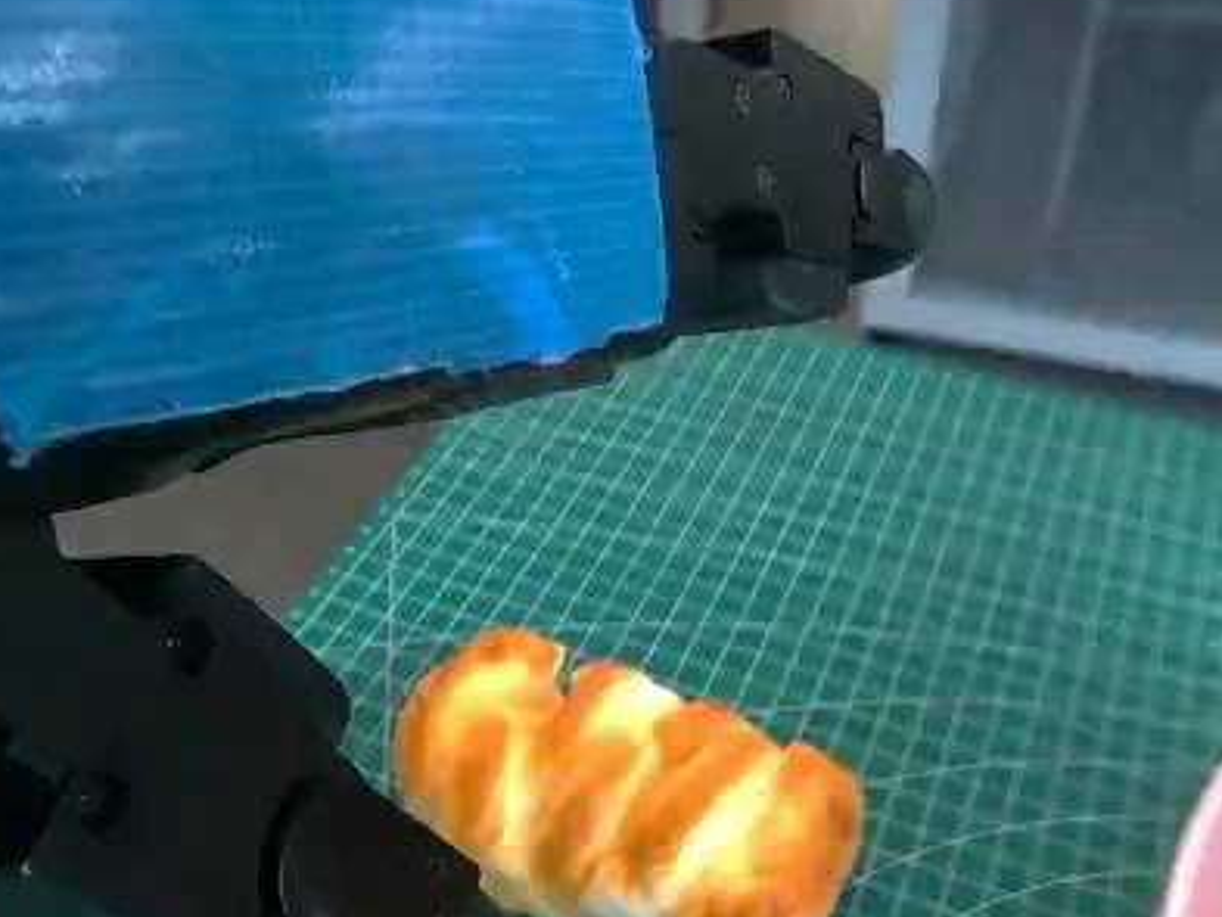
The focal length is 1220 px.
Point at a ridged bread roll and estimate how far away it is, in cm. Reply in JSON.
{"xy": [626, 812], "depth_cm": 26.6}
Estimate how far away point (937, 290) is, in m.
1.481
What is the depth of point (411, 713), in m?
0.286
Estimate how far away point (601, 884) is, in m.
0.265
